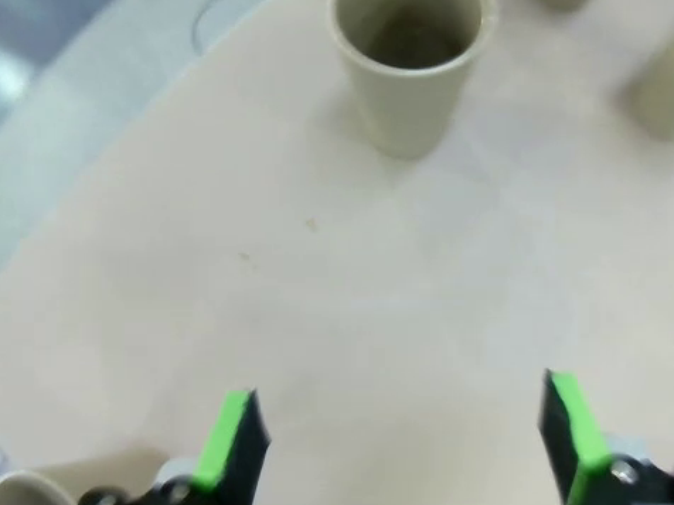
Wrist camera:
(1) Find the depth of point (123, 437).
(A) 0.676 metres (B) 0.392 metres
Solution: B
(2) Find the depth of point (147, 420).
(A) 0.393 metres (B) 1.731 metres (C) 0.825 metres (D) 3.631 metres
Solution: A
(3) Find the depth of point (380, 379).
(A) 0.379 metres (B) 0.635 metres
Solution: A
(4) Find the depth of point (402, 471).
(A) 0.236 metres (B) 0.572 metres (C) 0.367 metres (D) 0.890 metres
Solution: C
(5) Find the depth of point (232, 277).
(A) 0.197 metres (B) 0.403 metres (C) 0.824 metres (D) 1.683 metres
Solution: B
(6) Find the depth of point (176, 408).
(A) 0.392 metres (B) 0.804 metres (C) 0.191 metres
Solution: A
